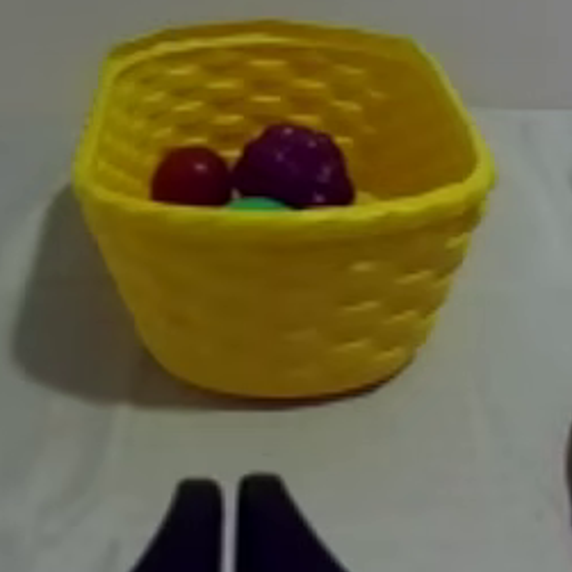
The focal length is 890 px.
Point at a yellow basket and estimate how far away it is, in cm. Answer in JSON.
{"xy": [283, 299], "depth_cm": 38.0}
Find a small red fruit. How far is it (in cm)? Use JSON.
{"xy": [194, 181], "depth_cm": 52.1}
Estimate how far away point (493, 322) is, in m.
0.46
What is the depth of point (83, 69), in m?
0.72
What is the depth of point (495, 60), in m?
0.68
